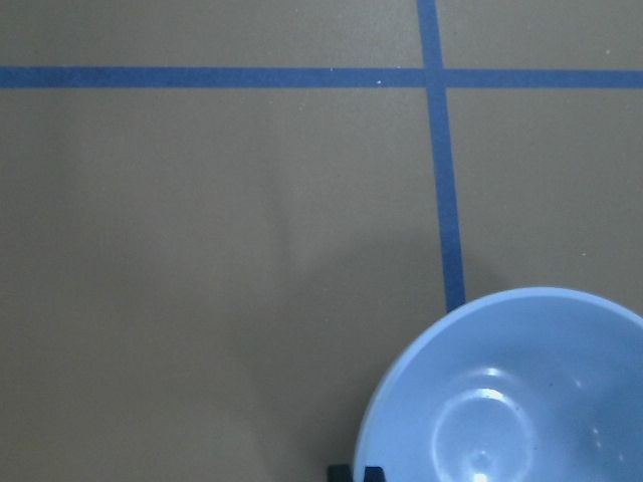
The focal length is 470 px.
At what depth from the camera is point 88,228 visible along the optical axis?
0.655 ft

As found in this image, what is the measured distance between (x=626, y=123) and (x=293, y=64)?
0.17 meters

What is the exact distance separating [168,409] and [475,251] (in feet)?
0.51

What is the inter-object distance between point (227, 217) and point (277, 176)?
0.097 ft

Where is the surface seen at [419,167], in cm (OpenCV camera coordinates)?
(4.7, -3.6, 22.3)

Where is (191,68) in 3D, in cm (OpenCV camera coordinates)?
(-5.9, -8.0, 21.3)

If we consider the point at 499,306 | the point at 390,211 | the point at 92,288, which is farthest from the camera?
the point at 390,211

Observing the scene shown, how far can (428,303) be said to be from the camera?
0.22 m

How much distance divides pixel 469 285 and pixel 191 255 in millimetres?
129

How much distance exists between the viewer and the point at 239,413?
200 millimetres

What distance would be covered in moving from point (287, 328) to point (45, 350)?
10.0 cm

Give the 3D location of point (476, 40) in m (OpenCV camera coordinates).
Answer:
(0.078, -0.102, 0.234)

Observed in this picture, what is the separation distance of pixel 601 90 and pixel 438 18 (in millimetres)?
93

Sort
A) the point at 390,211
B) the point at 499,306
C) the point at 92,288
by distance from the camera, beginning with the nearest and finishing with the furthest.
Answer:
the point at 499,306 → the point at 92,288 → the point at 390,211

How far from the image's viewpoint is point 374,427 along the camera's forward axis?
173 millimetres

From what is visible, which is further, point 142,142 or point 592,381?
point 142,142

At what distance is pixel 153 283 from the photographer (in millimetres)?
201

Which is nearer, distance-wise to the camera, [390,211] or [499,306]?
[499,306]

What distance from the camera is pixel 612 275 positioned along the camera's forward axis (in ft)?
0.76

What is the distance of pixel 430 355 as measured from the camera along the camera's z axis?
18.4 cm

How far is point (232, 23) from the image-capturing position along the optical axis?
8.58 inches

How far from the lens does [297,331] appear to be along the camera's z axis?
207 millimetres

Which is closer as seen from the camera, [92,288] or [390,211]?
[92,288]
